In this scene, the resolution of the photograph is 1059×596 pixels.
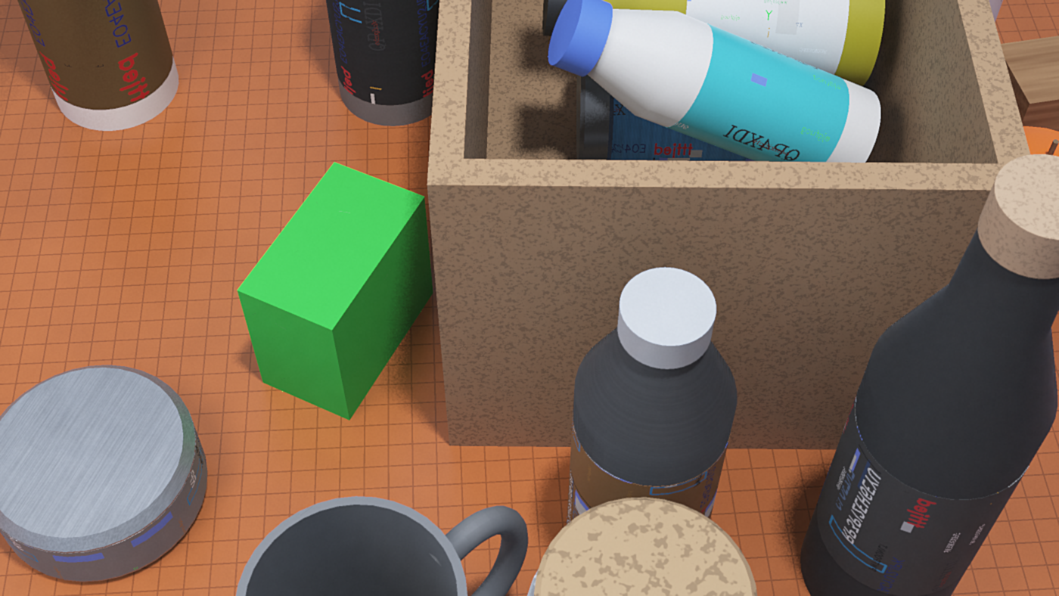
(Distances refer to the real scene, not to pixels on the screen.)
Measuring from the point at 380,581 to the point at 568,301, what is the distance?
12.2 centimetres

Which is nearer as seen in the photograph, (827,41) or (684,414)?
(684,414)

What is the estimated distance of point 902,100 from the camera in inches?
22.92

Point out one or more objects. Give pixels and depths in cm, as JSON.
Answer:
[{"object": "bottle", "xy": [653, 400], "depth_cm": 44.6}]

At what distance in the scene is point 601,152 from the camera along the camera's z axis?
0.639m

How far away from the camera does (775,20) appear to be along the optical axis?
56.7cm

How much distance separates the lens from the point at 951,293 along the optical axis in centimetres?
41.0

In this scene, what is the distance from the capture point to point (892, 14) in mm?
599

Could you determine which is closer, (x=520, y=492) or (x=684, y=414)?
(x=684, y=414)

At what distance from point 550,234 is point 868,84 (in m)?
0.237

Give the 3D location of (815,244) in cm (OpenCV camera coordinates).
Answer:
(9.8, -1.8, 47.9)

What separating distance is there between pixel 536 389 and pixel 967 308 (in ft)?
0.655

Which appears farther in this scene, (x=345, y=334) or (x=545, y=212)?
(x=345, y=334)

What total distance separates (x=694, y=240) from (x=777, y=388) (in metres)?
0.103

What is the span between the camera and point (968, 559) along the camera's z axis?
49.9 cm

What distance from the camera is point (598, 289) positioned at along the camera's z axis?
0.501 m

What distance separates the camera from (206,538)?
567mm

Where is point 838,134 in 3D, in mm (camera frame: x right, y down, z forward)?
(123, -65, 553)
